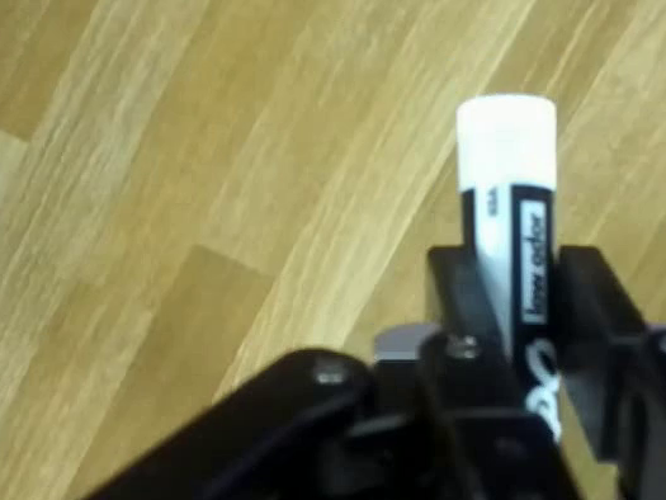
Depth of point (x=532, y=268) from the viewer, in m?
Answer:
0.167 metres.
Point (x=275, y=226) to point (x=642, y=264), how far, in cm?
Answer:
11.1 centimetres.
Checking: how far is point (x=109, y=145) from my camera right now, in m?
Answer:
0.267 metres.
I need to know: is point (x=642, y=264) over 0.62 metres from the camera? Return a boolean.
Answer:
False
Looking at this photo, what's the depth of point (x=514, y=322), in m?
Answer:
0.163 metres.
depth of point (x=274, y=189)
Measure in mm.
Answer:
271 millimetres.
